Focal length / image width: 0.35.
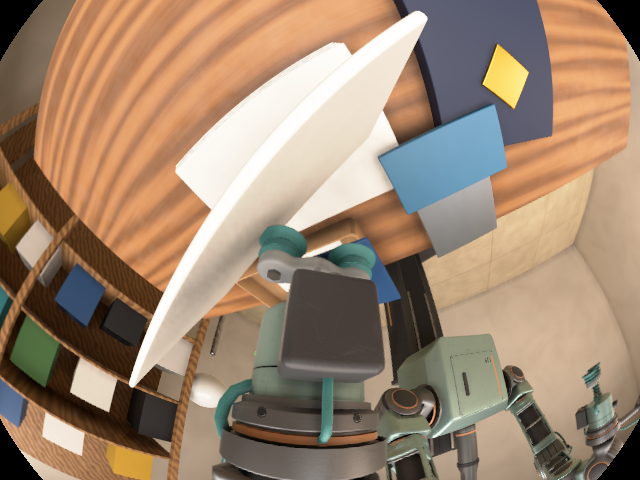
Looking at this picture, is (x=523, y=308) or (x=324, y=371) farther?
(x=523, y=308)

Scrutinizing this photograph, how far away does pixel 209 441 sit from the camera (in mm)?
1184

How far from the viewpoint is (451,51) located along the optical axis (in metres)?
0.135

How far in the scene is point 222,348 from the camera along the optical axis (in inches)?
73.22

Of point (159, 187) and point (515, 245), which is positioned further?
point (515, 245)

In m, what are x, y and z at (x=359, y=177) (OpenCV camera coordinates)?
(0.047, -0.075, 0.254)

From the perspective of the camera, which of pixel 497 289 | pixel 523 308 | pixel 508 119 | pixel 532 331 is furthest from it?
pixel 497 289

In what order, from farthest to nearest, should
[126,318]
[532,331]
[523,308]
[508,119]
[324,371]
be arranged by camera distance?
[523,308], [532,331], [126,318], [508,119], [324,371]

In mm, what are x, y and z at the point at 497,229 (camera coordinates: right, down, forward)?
(1343, -79, 1295)

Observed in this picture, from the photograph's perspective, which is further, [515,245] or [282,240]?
[515,245]

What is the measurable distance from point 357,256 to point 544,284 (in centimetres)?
270.0

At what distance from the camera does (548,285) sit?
1.382 metres

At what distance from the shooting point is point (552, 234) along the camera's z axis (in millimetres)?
1280

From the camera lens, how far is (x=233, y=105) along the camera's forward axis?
211mm

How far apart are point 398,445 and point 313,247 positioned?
1.329 feet

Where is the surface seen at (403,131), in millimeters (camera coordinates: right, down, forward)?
(99, -129, 228)

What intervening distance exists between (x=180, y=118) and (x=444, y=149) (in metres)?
0.323

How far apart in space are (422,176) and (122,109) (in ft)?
1.392

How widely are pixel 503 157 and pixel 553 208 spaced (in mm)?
1955

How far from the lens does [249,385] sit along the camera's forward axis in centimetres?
7.5

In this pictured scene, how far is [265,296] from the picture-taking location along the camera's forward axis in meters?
0.435

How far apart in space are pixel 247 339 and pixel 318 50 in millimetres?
2535

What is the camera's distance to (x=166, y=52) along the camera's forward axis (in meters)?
0.149
